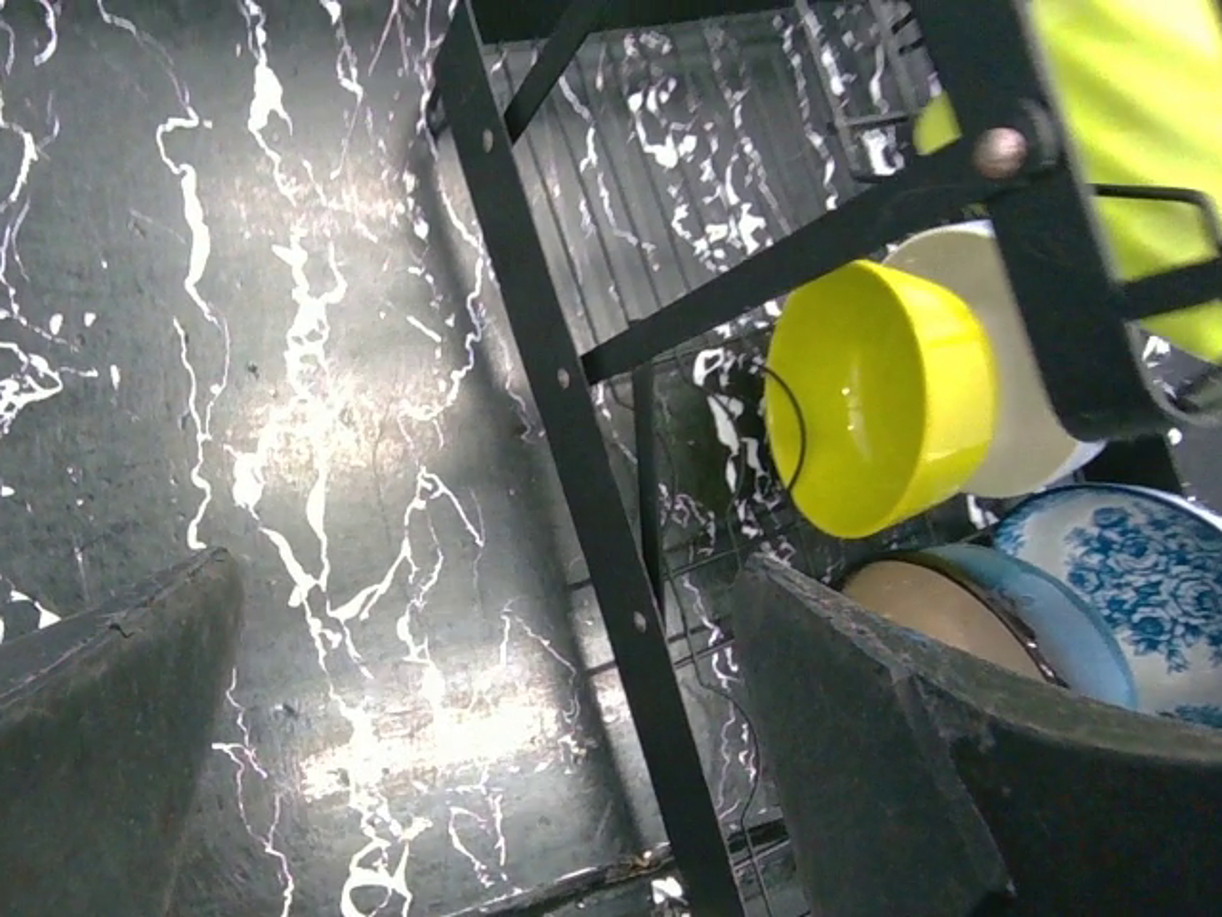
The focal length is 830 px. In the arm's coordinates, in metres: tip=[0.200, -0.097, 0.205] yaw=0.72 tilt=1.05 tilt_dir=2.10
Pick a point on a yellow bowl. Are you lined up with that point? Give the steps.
Yellow bowl: pixel (881, 344)
Going straight down, the gripper lands at: (340, 577)
Offset right in the picture ~ 0.223 m
Offset up in the picture ~ 0.102 m
Picture right, in the arm's axes = (cos(yaw), sin(yaw)) = (cos(0.72), sin(0.72)) = (0.752, 0.659)
Picture up, in the arm's axes = (-sin(yaw), cos(yaw)) = (-0.659, 0.752)
Move = offset right * picture right + offset up * picture up = 0.223 * (0.752, 0.659) + 0.102 * (-0.659, 0.752) = (0.100, 0.224) m
New position = tip + move = (0.200, -0.097) + (0.100, 0.224) = (0.300, 0.127) m
Distance to move = sqrt(0.100**2 + 0.224**2) = 0.245 m
Lined up (within 0.02 m)? 0.245 >= 0.02, so no
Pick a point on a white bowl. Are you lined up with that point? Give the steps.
White bowl: pixel (1033, 453)
Going straight down, the gripper lands at: (340, 577)
Offset right in the picture ~ 0.260 m
Offset up in the picture ~ 0.050 m
Picture right, in the arm's axes = (cos(yaw), sin(yaw)) = (cos(0.72), sin(0.72)) = (0.752, 0.659)
Picture up, in the arm's axes = (-sin(yaw), cos(yaw)) = (-0.659, 0.752)
Move = offset right * picture right + offset up * picture up = 0.260 * (0.752, 0.659) + 0.050 * (-0.659, 0.752) = (0.163, 0.209) m
New position = tip + move = (0.200, -0.097) + (0.163, 0.209) = (0.363, 0.112) m
Distance to move = sqrt(0.163**2 + 0.209**2) = 0.265 m
Lined up (within 0.02 m)? 0.265 >= 0.02, so no
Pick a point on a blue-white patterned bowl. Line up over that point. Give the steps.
Blue-white patterned bowl: pixel (1140, 549)
Going straight down, the gripper lands at: (340, 577)
Offset right in the picture ~ 0.371 m
Offset up in the picture ~ 0.015 m
Picture right, in the arm's axes = (cos(yaw), sin(yaw)) = (cos(0.72), sin(0.72)) = (0.752, 0.659)
Picture up, in the arm's axes = (-sin(yaw), cos(yaw)) = (-0.659, 0.752)
Move = offset right * picture right + offset up * picture up = 0.371 * (0.752, 0.659) + 0.015 * (-0.659, 0.752) = (0.269, 0.256) m
New position = tip + move = (0.200, -0.097) + (0.269, 0.256) = (0.469, 0.159) m
Distance to move = sqrt(0.269**2 + 0.256**2) = 0.371 m
Already lined up (within 0.02 m)? 0.371 >= 0.02, so no
